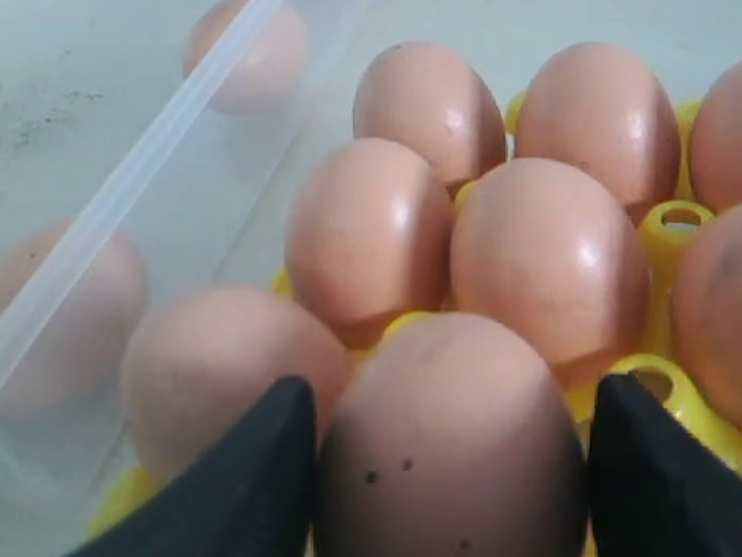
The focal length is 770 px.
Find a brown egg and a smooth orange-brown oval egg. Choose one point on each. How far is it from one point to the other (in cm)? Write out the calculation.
Brown egg: at (454, 512), depth: about 9.8 cm
Smooth orange-brown oval egg: at (596, 115), depth: about 18.4 cm
Offset across the image: about 7.0 cm
Depth offset = 18.4 - 9.8 = 8.6 cm
Total distance = sqrt(offset across the image^2 + depth offset^2) = sqrt(7.0^2 + 8.6^2) = 11.1 cm
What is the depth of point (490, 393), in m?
0.11
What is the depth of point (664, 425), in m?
0.10
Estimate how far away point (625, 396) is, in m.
0.11
